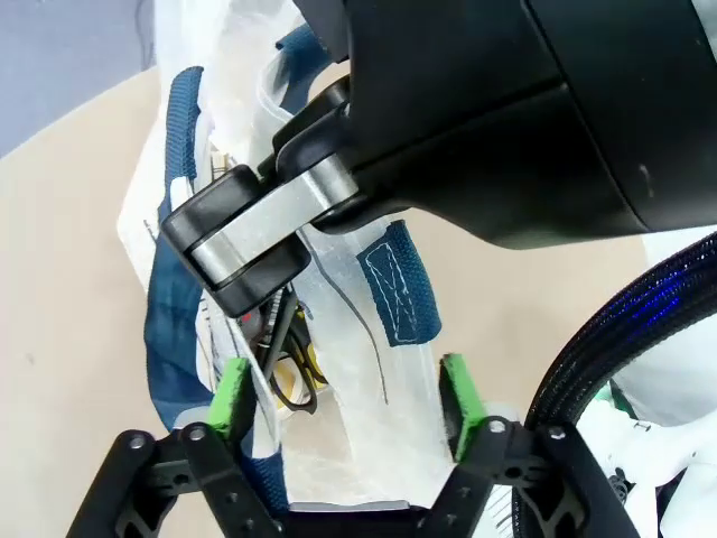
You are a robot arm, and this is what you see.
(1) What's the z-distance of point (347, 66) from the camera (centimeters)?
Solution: Around 39.6 centimeters.
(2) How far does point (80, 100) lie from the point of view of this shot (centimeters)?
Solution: Around 104.4 centimeters.
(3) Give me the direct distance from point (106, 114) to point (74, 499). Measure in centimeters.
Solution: Around 40.0 centimeters.
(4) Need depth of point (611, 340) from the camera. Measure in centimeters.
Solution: Around 8.4 centimeters.
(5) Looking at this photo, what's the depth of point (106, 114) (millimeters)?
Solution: Around 321 millimeters.
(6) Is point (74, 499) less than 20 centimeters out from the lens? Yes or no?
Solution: No.
